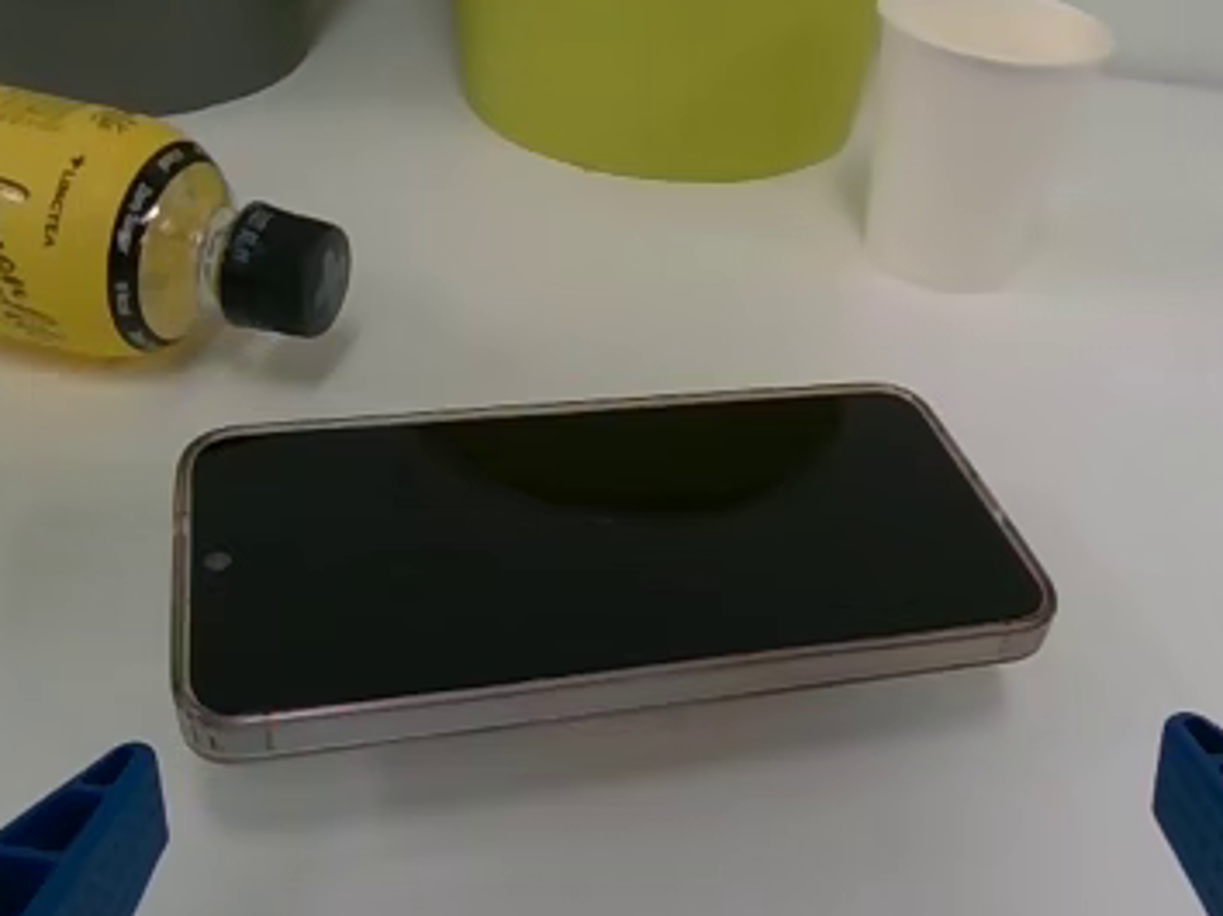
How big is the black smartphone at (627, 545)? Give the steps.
Actual span ~ 16.2 cm
Edge pixels: (173, 602), (989, 501)
Span in the image = sqrt((989 - 173)**2 + (602 - 501)**2) = 822 px
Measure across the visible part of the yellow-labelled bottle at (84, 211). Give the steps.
Actual span ~ 6.1 cm
Edge pixels: (57, 348), (106, 108)
Span in the image = sqrt((106 - 57)**2 + (348 - 108)**2) = 245 px
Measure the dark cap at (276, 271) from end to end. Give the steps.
Actual span ~ 3.0 cm
Edge pixels: (223, 256), (342, 291)
Span in the image = sqrt((342 - 223)**2 + (291 - 256)**2) = 124 px
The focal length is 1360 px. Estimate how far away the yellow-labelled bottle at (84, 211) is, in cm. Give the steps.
Depth = focal length * actual span / span in the image = 1360 * 6.1 / 245 = 33.9 cm
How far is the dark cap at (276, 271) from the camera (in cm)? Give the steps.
Depth = focal length * actual span / span in the image = 1360 * 3.0 / 124 = 32.9 cm
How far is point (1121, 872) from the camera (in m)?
0.26
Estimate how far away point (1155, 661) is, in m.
0.31
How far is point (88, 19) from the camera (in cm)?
45.8
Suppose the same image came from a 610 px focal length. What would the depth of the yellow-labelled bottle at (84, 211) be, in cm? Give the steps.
Depth = focal length * actual span / span in the image = 610 * 6.1 / 245 = 15.2 cm
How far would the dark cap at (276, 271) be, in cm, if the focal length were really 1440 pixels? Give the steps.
Depth = focal length * actual span / span in the image = 1440 * 3.0 / 124 = 34.8 cm
